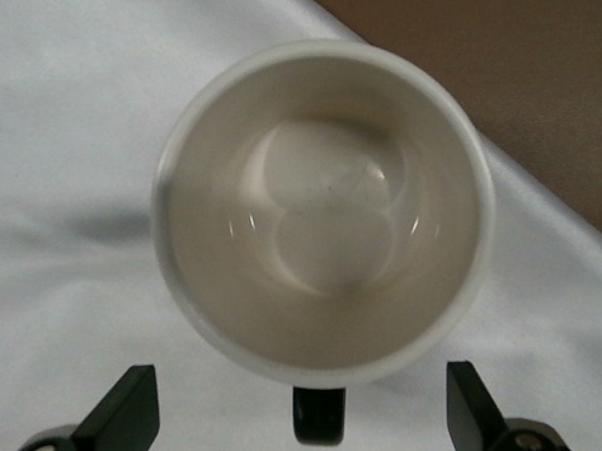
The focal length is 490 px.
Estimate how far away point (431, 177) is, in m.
0.172
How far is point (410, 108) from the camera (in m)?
0.163
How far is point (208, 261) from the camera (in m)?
0.151
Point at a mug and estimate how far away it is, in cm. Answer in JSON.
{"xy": [323, 195], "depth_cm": 17.8}
